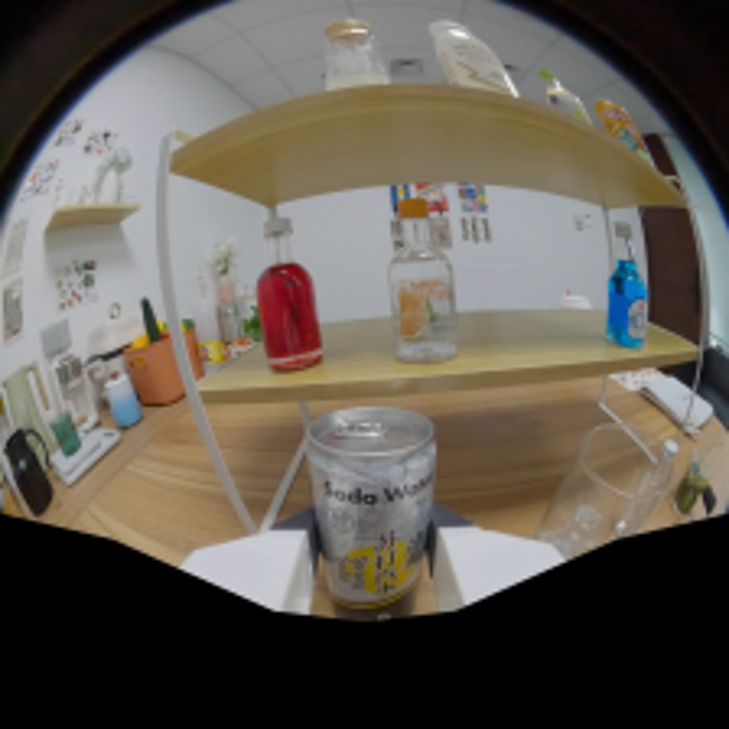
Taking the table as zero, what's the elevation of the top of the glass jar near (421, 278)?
24.9 cm

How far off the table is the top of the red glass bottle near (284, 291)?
24.9 cm

